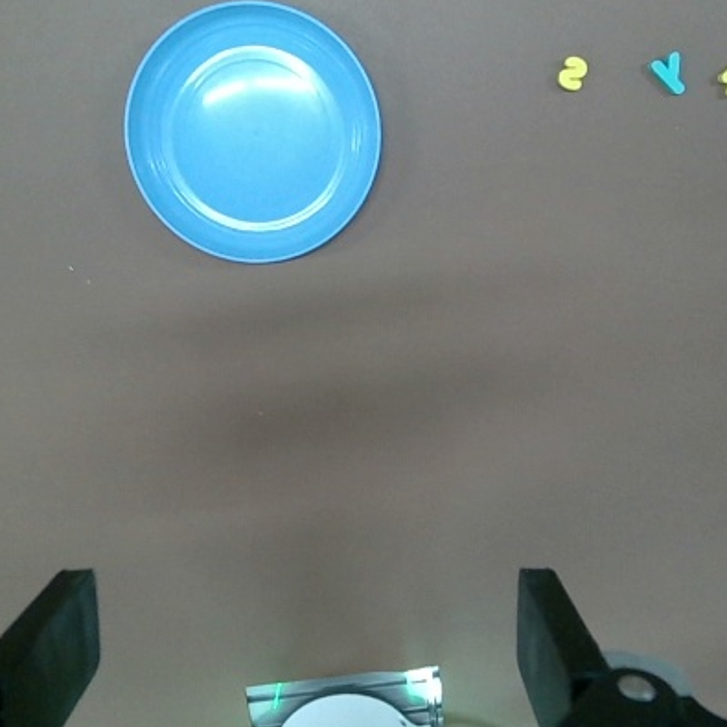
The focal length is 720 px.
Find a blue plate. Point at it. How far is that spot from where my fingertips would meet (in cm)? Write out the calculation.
Where the fingertips would meet: at (310, 585), depth: about 16.4 cm
Blue plate: at (253, 127), depth: about 56.6 cm
Forward = object depth - fingertip depth = 56.6 - 16.4 = 40.2 cm
Right of the fingertips: about -7.1 cm
Down from the fingertips: about -21.1 cm
Distance = sqrt(forward^2 + right^2 + down^2) = sqrt(40.2^2 + (-7.1)^2 + (-21.1)^2) = 46.0 cm
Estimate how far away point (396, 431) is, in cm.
64.4
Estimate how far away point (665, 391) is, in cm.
64.4
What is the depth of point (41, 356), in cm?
61.5
